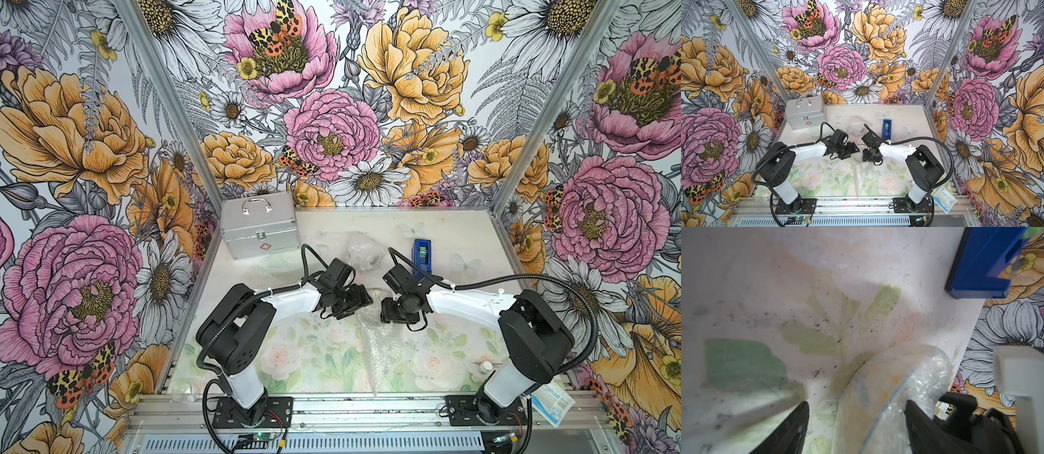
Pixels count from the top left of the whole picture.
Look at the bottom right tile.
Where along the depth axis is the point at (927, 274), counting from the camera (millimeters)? 151 mm
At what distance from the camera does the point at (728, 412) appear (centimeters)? 7.1 cm
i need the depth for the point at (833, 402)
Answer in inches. 4.7 in
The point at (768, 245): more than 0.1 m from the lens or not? No
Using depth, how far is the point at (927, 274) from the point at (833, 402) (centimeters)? 16.8 cm
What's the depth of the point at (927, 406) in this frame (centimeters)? 11.0 cm
